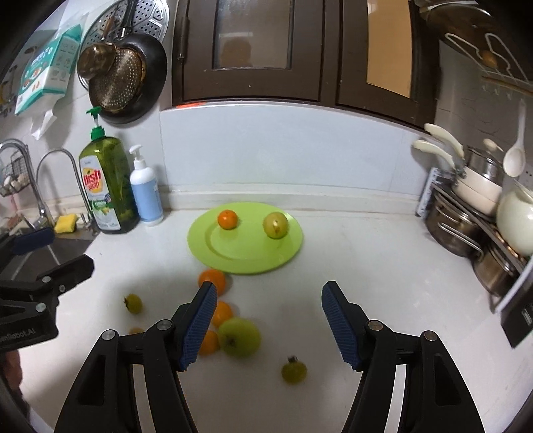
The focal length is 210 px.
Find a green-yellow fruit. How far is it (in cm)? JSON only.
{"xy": [275, 225], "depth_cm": 37.2}
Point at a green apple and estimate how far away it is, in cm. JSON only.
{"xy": [239, 336], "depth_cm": 19.6}
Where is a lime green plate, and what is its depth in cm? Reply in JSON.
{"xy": [245, 258], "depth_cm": 35.2}
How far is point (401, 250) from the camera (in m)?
0.392
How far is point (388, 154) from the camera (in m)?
0.437
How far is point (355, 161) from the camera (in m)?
0.451
